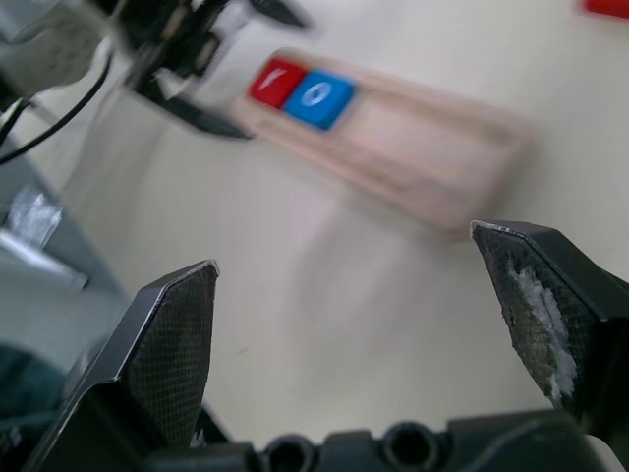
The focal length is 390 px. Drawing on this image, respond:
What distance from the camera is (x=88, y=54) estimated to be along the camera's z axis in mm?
265

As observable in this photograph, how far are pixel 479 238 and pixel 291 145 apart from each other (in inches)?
5.22

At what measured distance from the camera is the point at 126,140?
0.905 ft

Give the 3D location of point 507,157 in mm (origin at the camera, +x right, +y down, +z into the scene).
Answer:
(86, -34, 167)

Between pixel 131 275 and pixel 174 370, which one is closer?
pixel 174 370

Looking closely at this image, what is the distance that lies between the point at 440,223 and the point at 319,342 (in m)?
0.073

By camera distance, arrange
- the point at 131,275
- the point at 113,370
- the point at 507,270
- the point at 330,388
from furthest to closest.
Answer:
the point at 131,275 > the point at 330,388 > the point at 507,270 > the point at 113,370

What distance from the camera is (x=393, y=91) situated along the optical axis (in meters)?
0.201

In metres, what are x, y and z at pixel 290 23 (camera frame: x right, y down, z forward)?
(-0.011, -0.126, 0.228)

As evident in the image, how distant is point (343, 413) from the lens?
0.154 meters

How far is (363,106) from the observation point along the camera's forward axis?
0.670 feet

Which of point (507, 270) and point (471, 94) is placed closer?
point (507, 270)

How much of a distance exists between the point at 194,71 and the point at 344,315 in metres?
0.184

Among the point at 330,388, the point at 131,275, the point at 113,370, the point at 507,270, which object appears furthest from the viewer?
the point at 131,275

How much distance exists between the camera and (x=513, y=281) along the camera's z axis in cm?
8.2

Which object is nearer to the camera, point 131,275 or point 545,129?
point 545,129

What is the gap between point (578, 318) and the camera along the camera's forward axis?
0.201 feet

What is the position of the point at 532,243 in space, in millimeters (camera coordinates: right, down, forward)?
(42, 1, 73)

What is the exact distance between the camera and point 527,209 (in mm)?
156

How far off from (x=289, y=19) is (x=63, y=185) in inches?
8.02

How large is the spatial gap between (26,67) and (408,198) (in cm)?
26.0

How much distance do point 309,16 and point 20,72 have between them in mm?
192

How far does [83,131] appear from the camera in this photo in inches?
11.87
